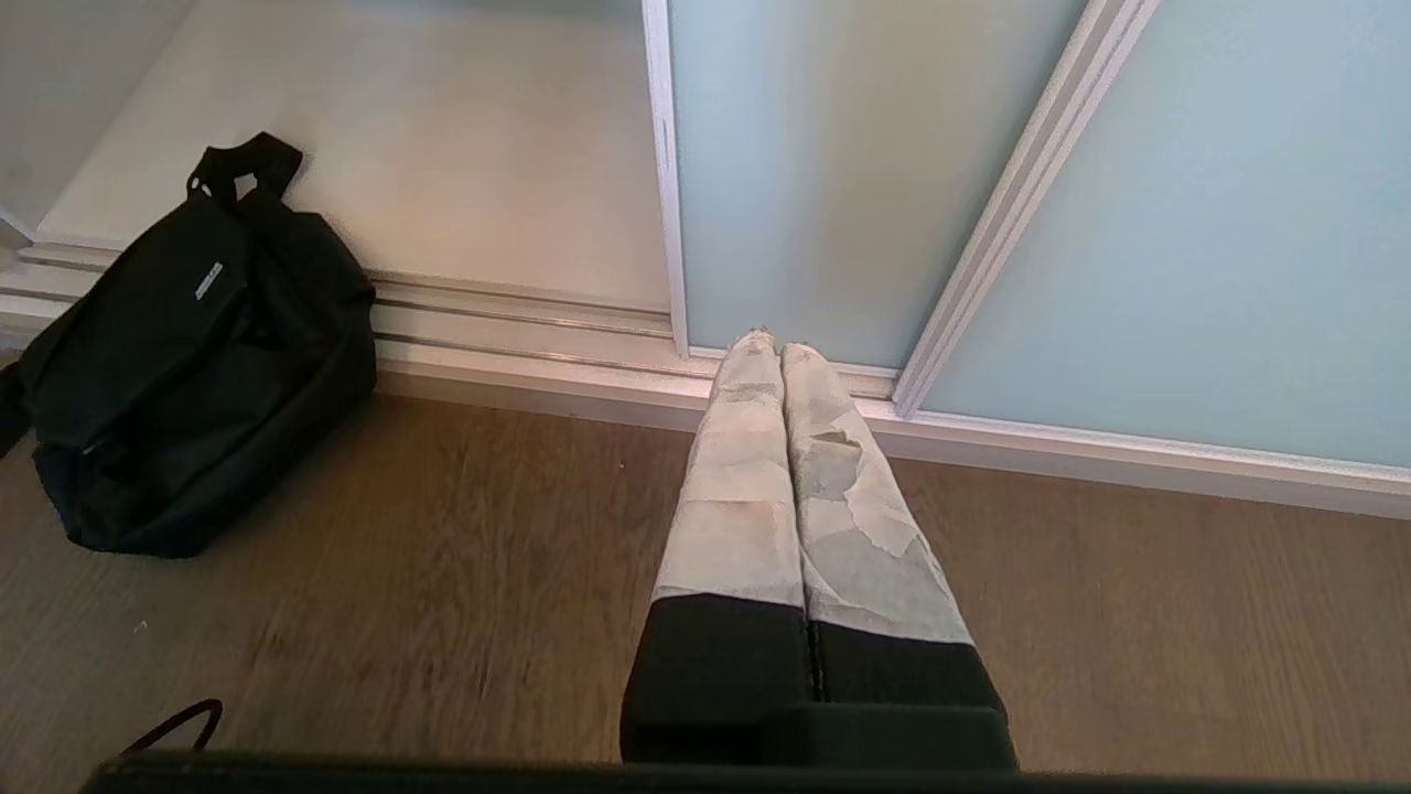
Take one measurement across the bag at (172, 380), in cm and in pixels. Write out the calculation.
Actual size ~ 35.9 cm
Edge pixels: (50, 496), (332, 230)
Size in pixels = sqrt((332 - 50)**2 + (496 - 230)**2) = 388 px
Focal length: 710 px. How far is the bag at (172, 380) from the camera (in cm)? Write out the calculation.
Depth = focal length * actual size / size in pixels = 710 * 35.9 / 388 = 65.7 cm
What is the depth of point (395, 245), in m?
0.777
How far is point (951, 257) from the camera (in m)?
0.532
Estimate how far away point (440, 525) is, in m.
0.721
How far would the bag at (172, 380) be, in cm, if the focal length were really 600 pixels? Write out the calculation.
Depth = focal length * actual size / size in pixels = 600 * 35.9 / 388 = 55.5 cm
